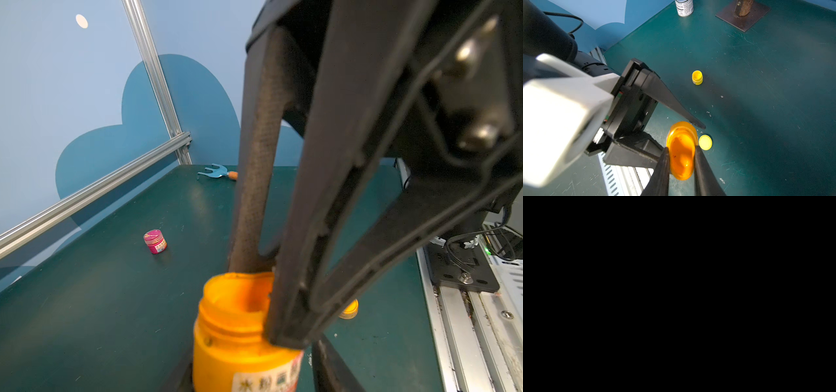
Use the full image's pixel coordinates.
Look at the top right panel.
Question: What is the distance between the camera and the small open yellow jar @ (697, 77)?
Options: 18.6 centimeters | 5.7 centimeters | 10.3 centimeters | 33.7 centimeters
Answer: 33.7 centimeters

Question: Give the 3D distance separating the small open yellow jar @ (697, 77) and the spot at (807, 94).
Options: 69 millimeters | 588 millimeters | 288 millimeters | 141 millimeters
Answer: 288 millimeters

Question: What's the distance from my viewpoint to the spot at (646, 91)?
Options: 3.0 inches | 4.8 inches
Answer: 4.8 inches

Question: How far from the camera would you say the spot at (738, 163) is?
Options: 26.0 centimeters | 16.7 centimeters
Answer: 26.0 centimeters

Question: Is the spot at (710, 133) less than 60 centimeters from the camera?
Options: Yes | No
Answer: Yes

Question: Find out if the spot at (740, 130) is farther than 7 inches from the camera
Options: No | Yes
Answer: Yes

